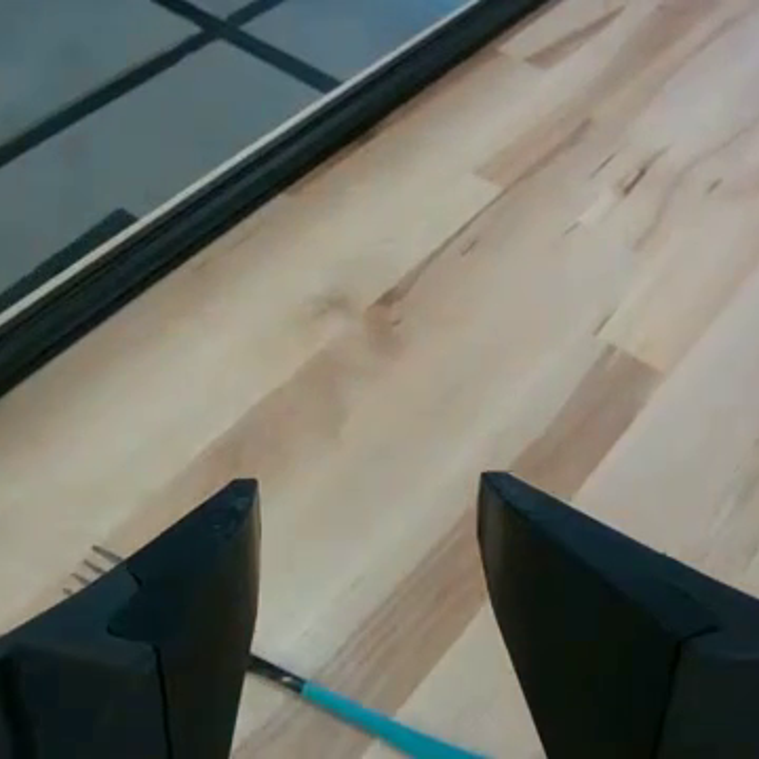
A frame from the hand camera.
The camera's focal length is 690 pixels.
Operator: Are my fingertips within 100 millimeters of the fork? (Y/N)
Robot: N.
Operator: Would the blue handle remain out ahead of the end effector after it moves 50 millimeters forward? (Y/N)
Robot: Y.
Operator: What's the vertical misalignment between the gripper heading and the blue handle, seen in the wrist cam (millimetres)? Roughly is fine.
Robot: 134 millimeters down.
